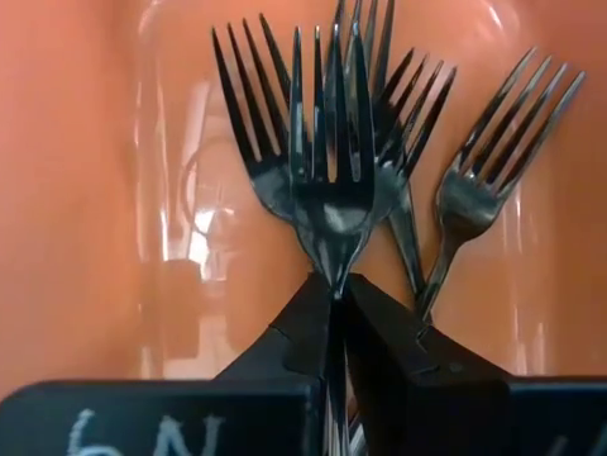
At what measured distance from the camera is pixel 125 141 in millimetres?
142

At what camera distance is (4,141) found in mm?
85

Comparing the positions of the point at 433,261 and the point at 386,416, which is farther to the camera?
the point at 433,261

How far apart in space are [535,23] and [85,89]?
0.16m

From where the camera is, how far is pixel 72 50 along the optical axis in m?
0.11

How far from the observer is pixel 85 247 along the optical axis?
0.378 feet

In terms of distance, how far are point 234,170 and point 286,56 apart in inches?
1.81

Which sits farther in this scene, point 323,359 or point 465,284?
point 465,284

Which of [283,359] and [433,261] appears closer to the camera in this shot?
[283,359]

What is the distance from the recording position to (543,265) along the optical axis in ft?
0.51

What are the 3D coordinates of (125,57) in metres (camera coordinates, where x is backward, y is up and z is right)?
(-0.142, 0.059, -0.062)

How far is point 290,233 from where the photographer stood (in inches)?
5.98

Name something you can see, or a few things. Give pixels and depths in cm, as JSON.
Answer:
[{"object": "black fork", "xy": [329, 204], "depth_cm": 12.6}]

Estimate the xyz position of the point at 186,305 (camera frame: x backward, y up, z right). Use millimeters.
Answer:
(-148, -28, -42)

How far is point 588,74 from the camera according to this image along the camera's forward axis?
138mm

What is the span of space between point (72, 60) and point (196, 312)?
0.09m

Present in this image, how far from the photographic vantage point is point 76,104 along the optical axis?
0.11 m

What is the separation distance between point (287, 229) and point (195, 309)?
0.04 metres
